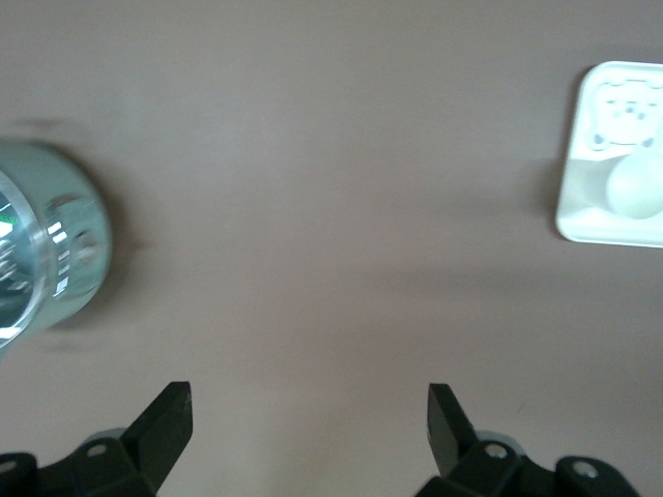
How far back from the lens is the tray @ (595, 155)?
A: 51.1in
B: 20.0in
C: 12.5in
D: 32.0in
=> B
I need the actual distance from the point at (514, 384) to the tray @ (595, 155), not the on-screen one.
A: 6.5in
B: 13.1in
C: 26.2in
=> B
Which lies at a shorter distance from the camera: the point at (514, 384) or the point at (30, 477)?
A: the point at (30, 477)
B: the point at (514, 384)
=> A
